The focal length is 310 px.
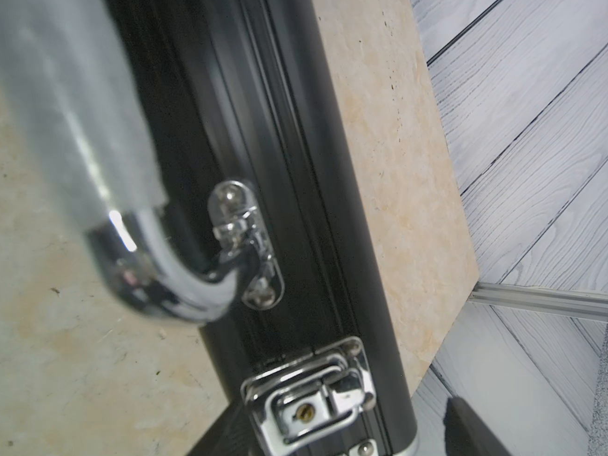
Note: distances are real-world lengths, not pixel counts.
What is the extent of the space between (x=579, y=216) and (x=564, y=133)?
128 millimetres

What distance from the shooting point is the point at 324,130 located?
0.304ft

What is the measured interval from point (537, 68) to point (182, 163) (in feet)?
1.644

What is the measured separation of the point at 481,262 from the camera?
582 millimetres

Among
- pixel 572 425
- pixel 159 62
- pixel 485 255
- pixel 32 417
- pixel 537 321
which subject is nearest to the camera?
pixel 159 62

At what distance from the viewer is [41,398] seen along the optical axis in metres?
0.222

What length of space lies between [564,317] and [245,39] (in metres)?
0.641

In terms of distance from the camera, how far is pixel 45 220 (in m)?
0.222

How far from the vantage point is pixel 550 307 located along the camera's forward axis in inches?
19.50

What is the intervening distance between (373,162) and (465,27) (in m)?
0.244

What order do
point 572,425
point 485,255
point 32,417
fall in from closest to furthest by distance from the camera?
point 32,417 < point 572,425 < point 485,255

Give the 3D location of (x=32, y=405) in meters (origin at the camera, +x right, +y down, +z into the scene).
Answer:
(-0.165, 0.102, 0.219)

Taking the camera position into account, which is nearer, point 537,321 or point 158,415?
point 158,415

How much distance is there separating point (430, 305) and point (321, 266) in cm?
44.2

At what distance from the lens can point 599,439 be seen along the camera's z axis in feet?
1.135

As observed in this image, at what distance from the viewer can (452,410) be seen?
0.080m

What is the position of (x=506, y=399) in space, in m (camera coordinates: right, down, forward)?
(0.310, 0.245, 0.436)

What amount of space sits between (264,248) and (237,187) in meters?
0.018

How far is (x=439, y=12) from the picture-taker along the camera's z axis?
0.439 metres

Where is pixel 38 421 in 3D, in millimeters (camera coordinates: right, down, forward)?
(-162, 112, 221)

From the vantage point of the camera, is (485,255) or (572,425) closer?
(572,425)

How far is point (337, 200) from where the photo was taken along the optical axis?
9.6 centimetres

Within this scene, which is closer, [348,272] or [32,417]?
[348,272]
